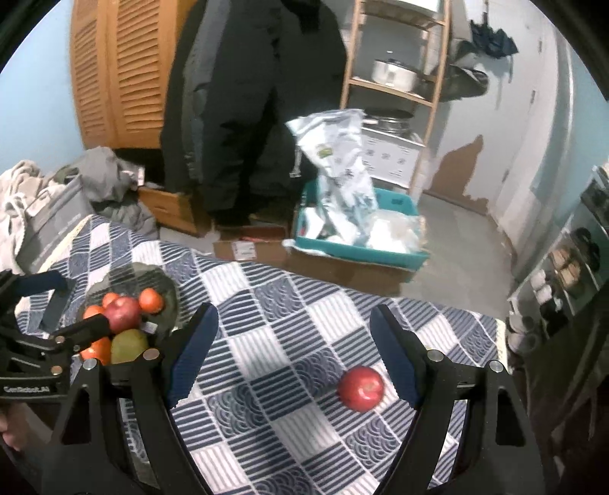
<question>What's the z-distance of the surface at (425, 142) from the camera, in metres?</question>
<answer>0.62 m</answer>
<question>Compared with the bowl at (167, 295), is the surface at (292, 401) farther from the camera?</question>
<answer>no</answer>
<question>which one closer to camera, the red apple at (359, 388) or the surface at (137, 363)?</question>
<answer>the surface at (137, 363)</answer>
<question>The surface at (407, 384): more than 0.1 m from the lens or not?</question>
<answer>no</answer>
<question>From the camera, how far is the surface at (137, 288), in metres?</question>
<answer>0.41 m</answer>
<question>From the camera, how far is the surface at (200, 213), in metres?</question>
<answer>0.94 m</answer>
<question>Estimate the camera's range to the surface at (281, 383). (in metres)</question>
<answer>0.31 m</answer>
